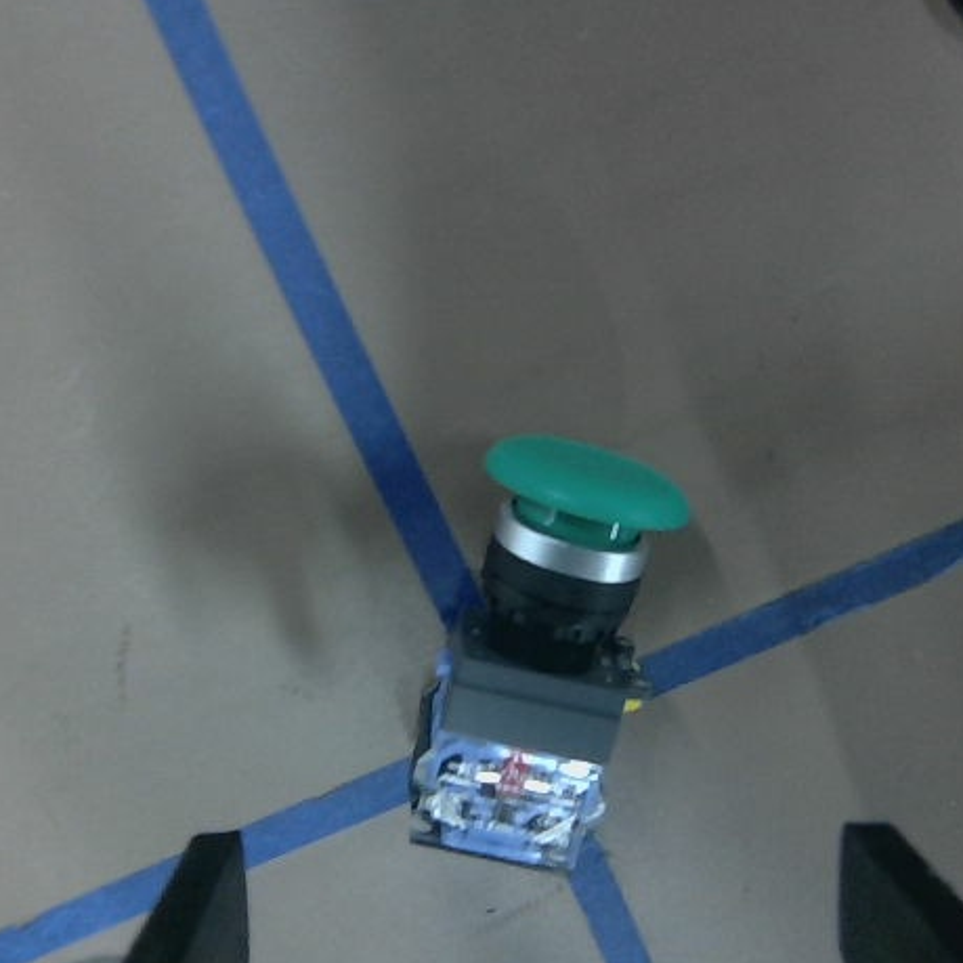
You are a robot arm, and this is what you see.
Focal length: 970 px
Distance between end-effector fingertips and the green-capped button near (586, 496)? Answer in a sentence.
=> The distance from the fingertips to the green-capped button near (586, 496) is 6.0 cm.
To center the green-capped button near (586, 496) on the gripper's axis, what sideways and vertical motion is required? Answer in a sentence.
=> It's 1.0 cm right and 5.7 cm up in the gripper's frame.
